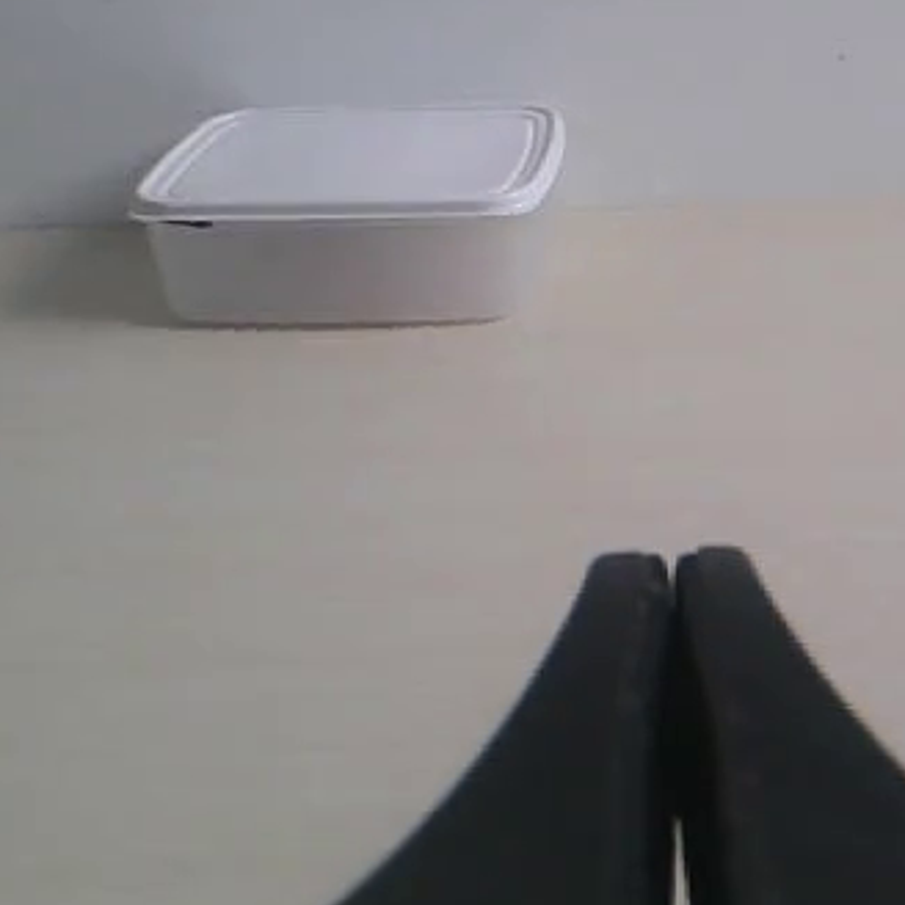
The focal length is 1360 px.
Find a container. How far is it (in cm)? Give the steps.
Position in the image: (288, 216)
Opposite edges: (136, 219), (539, 213)
Size in pixels = √((539 − 136)² + (219 − 213)²) = 403 px
Real size ≈ 17.7 cm
Distance = focal length × real size ÷ size in pixels = 1360 × 17.7 ÷ 403 = 59.7 cm
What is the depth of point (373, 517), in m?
0.490
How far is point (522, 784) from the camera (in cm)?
8.0
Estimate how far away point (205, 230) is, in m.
0.597
